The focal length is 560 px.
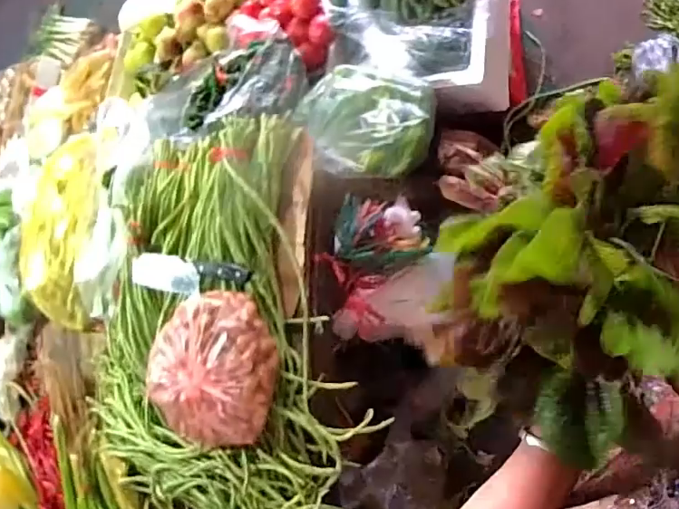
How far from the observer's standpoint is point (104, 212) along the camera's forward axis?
0.996 m

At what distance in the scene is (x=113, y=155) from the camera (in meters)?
1.014

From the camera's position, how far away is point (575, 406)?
0.353m

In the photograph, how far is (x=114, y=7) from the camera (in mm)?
2823

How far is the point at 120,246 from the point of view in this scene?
0.927 meters

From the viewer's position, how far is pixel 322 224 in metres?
0.825

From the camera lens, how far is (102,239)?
983mm

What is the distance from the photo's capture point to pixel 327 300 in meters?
0.817

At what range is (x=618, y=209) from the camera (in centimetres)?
35.3
